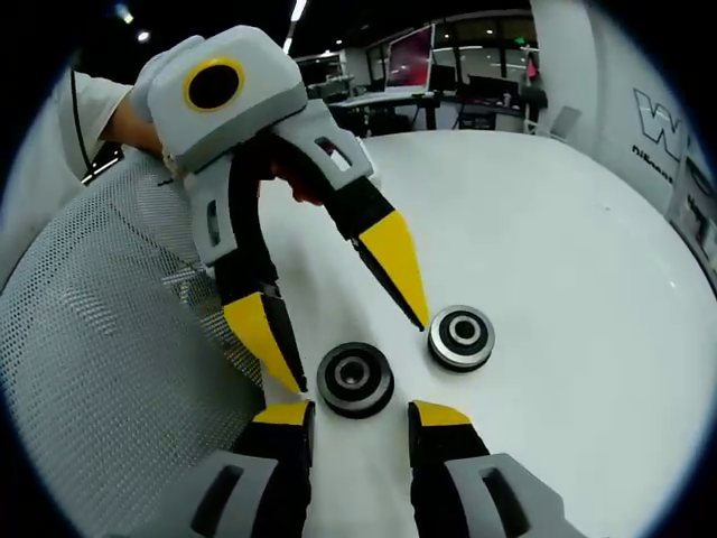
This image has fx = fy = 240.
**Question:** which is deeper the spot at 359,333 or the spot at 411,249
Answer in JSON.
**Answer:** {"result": "spot at 359,333"}

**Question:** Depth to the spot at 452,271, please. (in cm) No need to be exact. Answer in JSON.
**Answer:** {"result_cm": 19}

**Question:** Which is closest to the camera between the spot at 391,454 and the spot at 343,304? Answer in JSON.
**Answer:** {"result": "spot at 391,454"}

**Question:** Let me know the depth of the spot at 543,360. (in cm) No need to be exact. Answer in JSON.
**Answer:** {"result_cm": 12}

